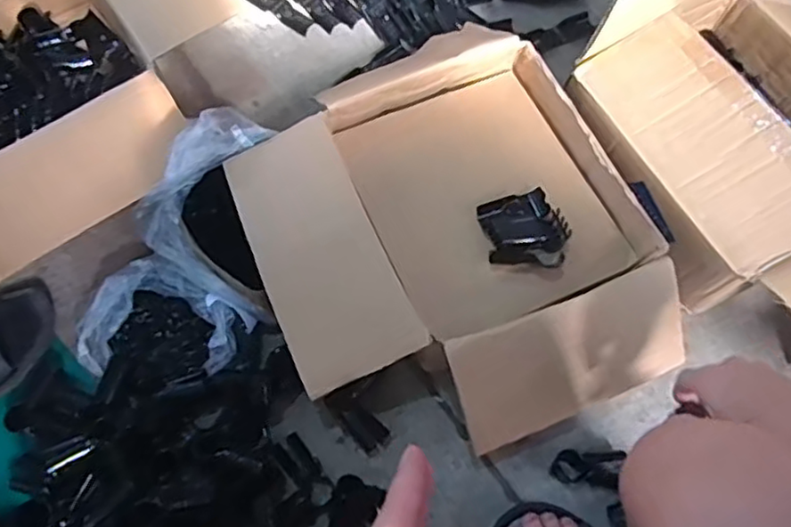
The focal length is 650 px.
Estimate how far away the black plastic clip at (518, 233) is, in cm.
75.1
